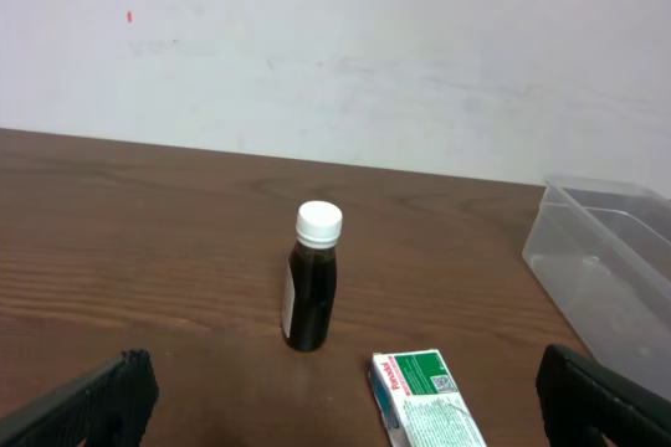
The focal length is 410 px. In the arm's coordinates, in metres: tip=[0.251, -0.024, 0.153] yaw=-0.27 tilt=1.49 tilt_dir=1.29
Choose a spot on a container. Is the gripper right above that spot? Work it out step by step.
Container: pixel (628, 260)
Spot straight below the gripper: below the picture
Gap right in the picture ≈ 0.242 m
Gap up in the picture ≈ 0.188 m
Picture right, in the arm's axes = (cos(yaw), sin(yaw)) = (cos(-0.27), sin(-0.27)) = (0.964, -0.267)
Picture up, in the arm's axes = (-sin(yaw), cos(yaw)) = (0.267, 0.964)
Move = gap right × picture right + gap up × picture up = 0.242 × (0.964, -0.267) + 0.188 × (0.267, 0.964) = (0.283, 0.117) m
Target = tip + move = (0.251, -0.024) + (0.283, 0.117) = (0.534, 0.093) m
Distance to move = √(0.283² + 0.117²) = 0.306 m
Lined up (within 0.02 m)? 0.306 ≥ 0.02, so no
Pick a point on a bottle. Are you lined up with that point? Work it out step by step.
Bottle: pixel (311, 281)
Spot straight below the gripper: below the picture
Gap right in the picture ≈ 0.000 m
Gap up in the picture ≈ 0.153 m
Picture right, in the arm's axes = (cos(yaw), sin(yaw)) = (cos(-0.27), sin(-0.27)) = (0.964, -0.267)
Picture up, in the arm's axes = (-sin(yaw), cos(yaw)) = (0.267, 0.964)
Move = gap right × picture right + gap up × picture up = 0.000 × (0.964, -0.267) + 0.153 × (0.267, 0.964) = (0.041, 0.147) m
Target = tip + move = (0.251, -0.024) + (0.041, 0.147) = (0.292, 0.123) m
Distance to move = √(0.041² + 0.147²) = 0.153 m
Lined up (within 0.02 m)? 0.153 ≥ 0.02, so no
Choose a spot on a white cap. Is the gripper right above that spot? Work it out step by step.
White cap: pixel (318, 222)
Spot straight below the gripper: below the picture
Gap right in the picture ≈ -0.001 m
Gap up in the picture ≈ 0.158 m
Picture right, in the arm's axes = (cos(yaw), sin(yaw)) = (cos(-0.27), sin(-0.27)) = (0.964, -0.267)
Picture up, in the arm's axes = (-sin(yaw), cos(yaw)) = (0.267, 0.964)
Move = gap right × picture right + gap up × picture up = -0.001 × (0.964, -0.267) + 0.158 × (0.267, 0.964) = (0.041, 0.153) m
Target = tip + move = (0.251, -0.024) + (0.041, 0.153) = (0.292, 0.129) m
Distance to move = √(0.041² + 0.153²) = 0.158 m
Lined up (within 0.02 m)? 0.158 ≥ 0.02, so no
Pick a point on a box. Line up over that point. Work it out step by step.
Box: pixel (426, 416)
Spot straight below the gripper: below the picture
Gap right in the picture ≈ 0.080 m
Gap up in the picture ≈ 0.083 m
Picture right, in the arm's axes = (cos(yaw), sin(yaw)) = (cos(-0.27), sin(-0.27)) = (0.964, -0.267)
Picture up, in the arm's axes = (-sin(yaw), cos(yaw)) = (0.267, 0.964)
Move = gap right × picture right + gap up × picture up = 0.080 × (0.964, -0.267) + 0.083 × (0.267, 0.964) = (0.099, 0.059) m
Target = tip + move = (0.251, -0.024) + (0.099, 0.059) = (0.350, 0.035) m
Distance to move = √(0.099² + 0.059²) = 0.115 m
Lined up already (within 0.02 m)? 0.115 ≥ 0.02, so no
